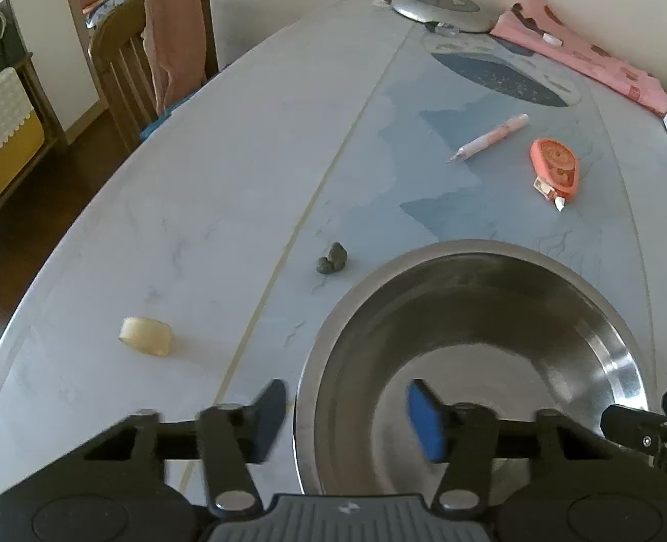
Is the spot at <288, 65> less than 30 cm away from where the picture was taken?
no

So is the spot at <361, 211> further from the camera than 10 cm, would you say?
yes

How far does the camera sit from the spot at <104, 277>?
24.2 cm

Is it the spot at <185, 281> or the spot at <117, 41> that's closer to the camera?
the spot at <185, 281>

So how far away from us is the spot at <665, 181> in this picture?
33.5 cm

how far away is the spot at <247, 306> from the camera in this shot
23.2 cm

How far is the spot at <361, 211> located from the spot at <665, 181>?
40.8 cm

